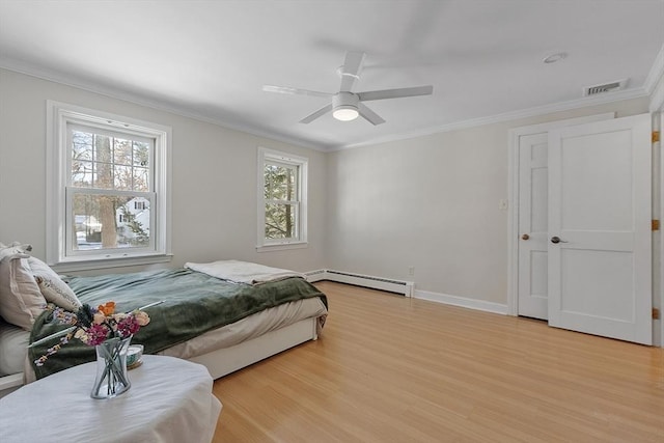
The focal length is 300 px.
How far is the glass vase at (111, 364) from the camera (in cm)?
112.2
